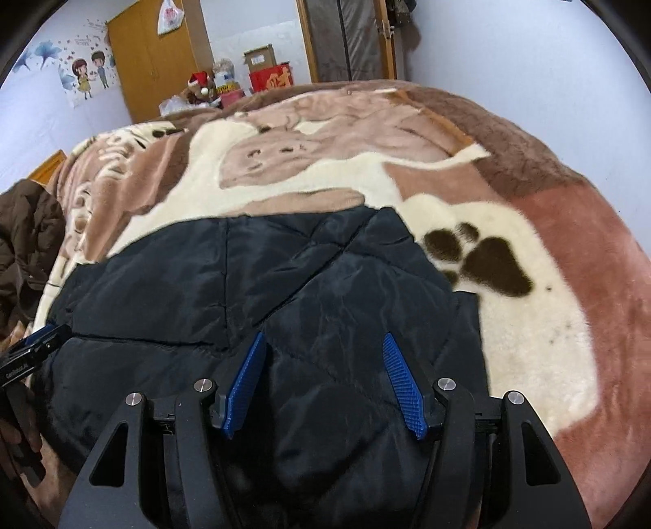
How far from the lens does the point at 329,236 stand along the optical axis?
6.24 inches

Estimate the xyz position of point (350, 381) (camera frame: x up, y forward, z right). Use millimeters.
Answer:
(-49, 104, 12)

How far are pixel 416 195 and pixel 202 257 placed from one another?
0.806ft

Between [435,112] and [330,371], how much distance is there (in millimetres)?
636

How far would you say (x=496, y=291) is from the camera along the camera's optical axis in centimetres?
18.4

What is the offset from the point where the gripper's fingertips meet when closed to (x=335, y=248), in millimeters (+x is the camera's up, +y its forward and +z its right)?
(51, 22, 6)

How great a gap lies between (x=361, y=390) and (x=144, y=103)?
2.632 m

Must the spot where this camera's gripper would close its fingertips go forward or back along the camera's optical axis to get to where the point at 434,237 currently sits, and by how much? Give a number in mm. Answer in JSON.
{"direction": "forward", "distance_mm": 109}

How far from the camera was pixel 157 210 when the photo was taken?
41.8 cm

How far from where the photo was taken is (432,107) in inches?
20.03

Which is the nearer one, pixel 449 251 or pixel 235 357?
pixel 235 357

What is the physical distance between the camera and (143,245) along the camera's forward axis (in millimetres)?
161

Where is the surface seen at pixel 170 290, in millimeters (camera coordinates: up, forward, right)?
(-11, 132, -94)

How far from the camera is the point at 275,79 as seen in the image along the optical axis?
1.871 m

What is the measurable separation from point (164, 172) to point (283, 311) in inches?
22.97

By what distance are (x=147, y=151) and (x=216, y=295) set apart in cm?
66.1

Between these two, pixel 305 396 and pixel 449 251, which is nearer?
pixel 305 396

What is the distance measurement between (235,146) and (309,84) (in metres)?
0.589

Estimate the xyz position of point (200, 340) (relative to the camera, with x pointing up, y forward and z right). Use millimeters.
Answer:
(-35, 114, -63)

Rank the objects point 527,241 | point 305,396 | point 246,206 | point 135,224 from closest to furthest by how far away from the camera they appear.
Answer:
point 305,396, point 527,241, point 246,206, point 135,224

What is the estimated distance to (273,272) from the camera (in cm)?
13.7

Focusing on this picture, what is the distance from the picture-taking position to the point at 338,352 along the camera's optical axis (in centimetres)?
11.2

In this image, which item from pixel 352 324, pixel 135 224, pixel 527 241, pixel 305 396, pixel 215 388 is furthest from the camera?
pixel 135 224

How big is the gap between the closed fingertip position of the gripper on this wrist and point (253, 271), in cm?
5.6

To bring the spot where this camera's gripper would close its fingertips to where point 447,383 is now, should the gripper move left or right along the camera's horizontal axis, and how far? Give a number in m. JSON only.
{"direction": "right", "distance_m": 0.041}

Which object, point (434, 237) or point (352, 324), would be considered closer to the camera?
point (352, 324)

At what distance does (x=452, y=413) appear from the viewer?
5.8 cm
